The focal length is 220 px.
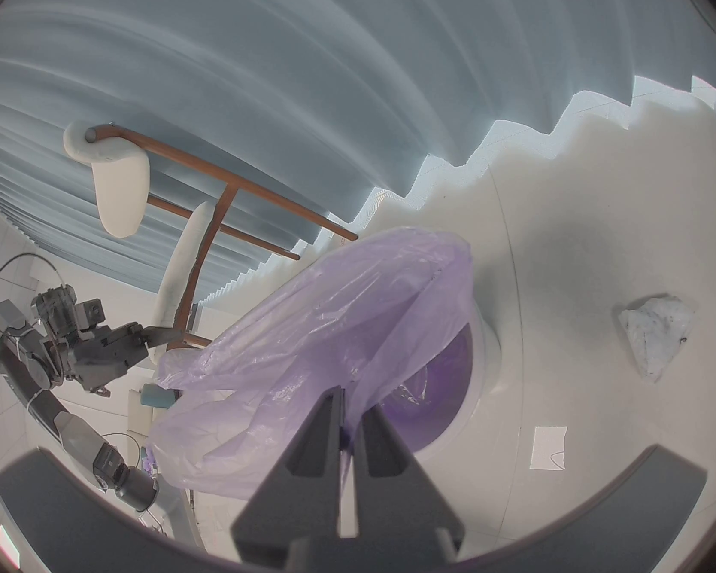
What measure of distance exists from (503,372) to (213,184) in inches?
31.93

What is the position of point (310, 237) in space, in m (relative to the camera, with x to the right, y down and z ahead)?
(-0.168, -0.176, 0.772)

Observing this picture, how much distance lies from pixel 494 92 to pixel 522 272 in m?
0.363

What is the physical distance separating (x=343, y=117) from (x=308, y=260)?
22.15 inches

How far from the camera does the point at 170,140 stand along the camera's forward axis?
359mm

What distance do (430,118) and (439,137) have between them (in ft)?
0.160

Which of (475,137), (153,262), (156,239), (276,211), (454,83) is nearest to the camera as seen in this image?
(454,83)

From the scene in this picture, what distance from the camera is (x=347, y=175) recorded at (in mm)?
575

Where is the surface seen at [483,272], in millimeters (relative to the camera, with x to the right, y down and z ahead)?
(234, -24, 382)

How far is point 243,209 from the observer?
0.602 m

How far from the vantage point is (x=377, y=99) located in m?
0.362

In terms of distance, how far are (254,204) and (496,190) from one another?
24.95 inches

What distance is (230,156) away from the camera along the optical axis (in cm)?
43.7

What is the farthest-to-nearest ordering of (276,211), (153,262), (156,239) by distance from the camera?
(153,262) → (156,239) → (276,211)

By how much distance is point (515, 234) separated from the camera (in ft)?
1.141

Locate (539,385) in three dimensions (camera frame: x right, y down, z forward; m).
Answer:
(0.275, 0.150, 0.265)

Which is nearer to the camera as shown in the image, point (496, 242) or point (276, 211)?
point (496, 242)

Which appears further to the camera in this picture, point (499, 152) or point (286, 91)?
point (499, 152)

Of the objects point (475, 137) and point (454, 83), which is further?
point (475, 137)

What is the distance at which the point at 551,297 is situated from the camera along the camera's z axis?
285mm

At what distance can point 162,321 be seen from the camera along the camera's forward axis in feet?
0.940

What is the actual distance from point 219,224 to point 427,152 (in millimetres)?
539

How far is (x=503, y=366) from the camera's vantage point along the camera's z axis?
0.316 m
